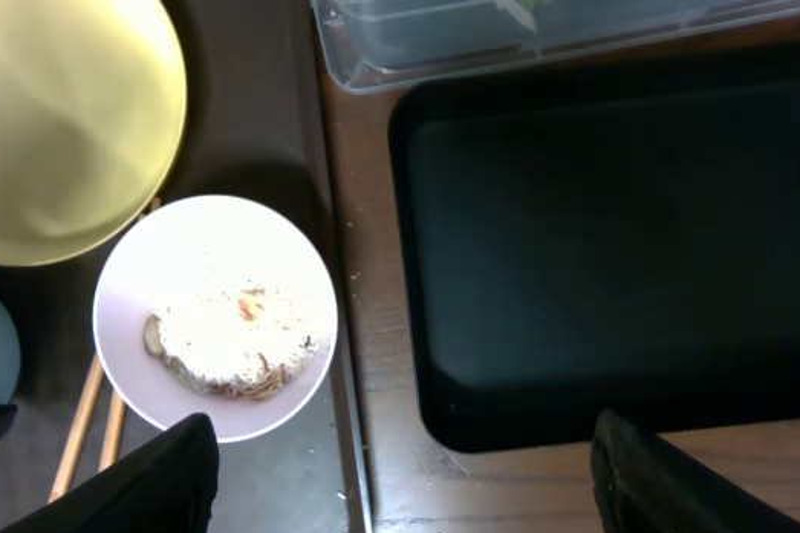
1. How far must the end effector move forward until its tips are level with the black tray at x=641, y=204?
About 203 millimeters along the axis.
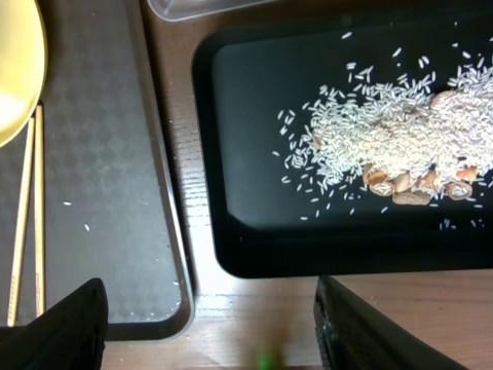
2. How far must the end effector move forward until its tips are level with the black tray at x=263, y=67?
About 187 millimeters along the axis.
